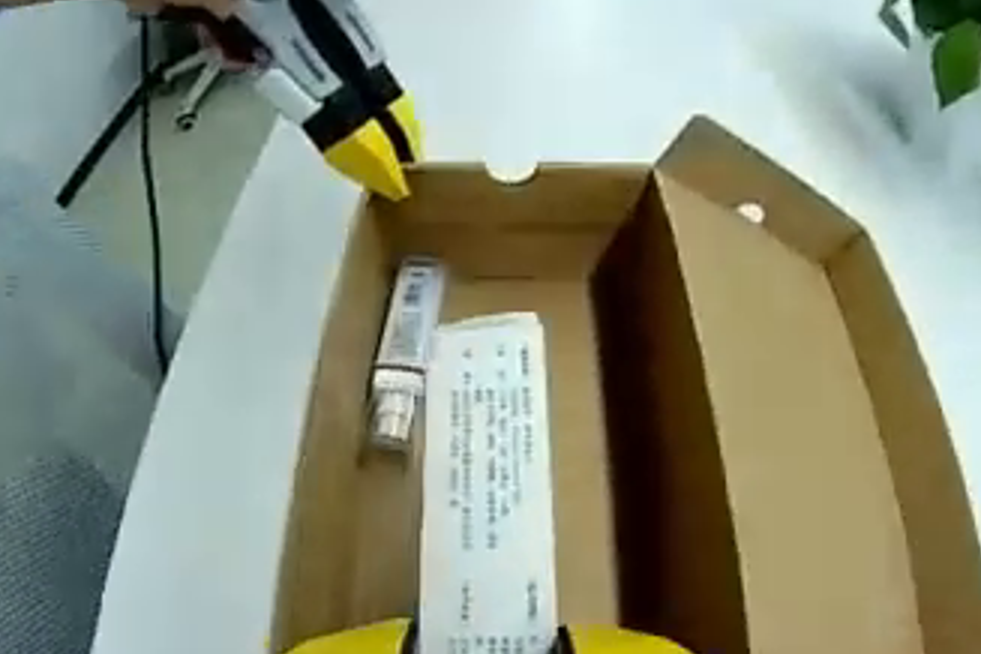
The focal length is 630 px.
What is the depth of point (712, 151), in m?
0.32
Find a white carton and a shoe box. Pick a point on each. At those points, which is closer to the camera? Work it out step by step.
White carton: at (487, 541), depth ≈ 12.1 cm
Shoe box: at (787, 451), depth ≈ 24.5 cm
Depths: 12.1 < 24.5
Closer: white carton
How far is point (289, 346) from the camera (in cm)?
36.4
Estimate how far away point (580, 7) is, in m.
0.66
